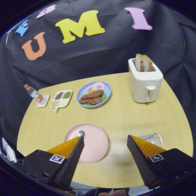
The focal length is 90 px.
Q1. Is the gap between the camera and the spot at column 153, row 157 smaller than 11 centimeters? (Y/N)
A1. Y

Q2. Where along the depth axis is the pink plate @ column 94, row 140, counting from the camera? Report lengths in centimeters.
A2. 32.4 centimeters

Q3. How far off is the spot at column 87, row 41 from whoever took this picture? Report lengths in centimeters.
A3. 52.0 centimeters

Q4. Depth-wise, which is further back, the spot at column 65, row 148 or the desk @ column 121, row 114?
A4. the desk @ column 121, row 114

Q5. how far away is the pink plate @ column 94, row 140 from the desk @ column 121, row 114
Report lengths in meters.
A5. 0.182 meters

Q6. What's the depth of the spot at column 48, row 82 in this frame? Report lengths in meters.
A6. 0.806 meters

